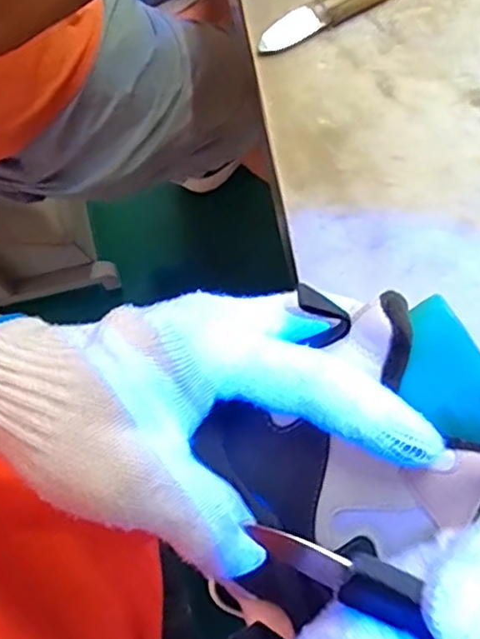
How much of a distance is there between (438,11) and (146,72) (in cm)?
30.9

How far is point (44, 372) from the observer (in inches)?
9.30

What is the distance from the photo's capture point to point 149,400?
229 millimetres

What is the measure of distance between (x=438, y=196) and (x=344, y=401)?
271 millimetres

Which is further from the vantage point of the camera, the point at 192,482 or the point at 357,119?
the point at 357,119

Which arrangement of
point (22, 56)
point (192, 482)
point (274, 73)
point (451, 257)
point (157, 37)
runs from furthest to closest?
point (157, 37)
point (22, 56)
point (274, 73)
point (451, 257)
point (192, 482)

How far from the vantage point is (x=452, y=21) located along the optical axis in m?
0.484

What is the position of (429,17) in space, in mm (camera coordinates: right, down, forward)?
(147, -235, 485)

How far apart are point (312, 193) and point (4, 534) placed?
29.6 cm

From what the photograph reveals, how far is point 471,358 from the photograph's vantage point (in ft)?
0.806

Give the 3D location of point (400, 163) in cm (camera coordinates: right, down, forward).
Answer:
(11.5, -11.2, 44.8)

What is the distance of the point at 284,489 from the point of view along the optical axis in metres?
0.250

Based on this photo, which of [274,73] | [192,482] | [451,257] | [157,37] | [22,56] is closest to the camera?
[192,482]

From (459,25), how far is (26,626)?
508 mm

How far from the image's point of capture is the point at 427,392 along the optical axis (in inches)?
9.58

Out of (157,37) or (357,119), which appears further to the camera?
(157,37)

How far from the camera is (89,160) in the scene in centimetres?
70.1

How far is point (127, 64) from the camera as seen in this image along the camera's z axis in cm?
64.9

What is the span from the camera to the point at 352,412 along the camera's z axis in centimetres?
22.1

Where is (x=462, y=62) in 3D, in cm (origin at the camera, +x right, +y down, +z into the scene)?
(16.9, -19.5, 47.4)

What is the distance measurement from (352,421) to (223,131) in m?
0.633

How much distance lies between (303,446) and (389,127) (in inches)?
11.65
